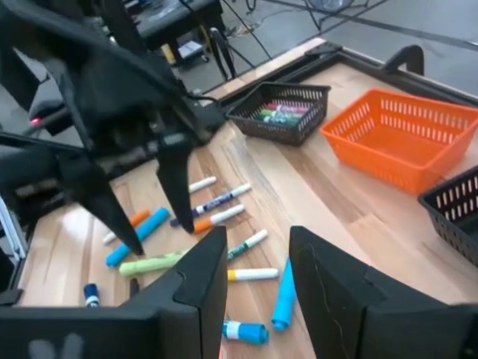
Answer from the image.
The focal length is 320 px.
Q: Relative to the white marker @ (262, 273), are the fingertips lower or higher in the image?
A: The fingertips are higher in the image.
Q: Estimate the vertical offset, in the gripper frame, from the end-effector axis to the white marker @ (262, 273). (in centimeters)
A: Move 17.3 cm down.
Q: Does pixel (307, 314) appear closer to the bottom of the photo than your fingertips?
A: Yes.
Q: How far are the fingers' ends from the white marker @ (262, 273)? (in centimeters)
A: Something like 27.6 cm.
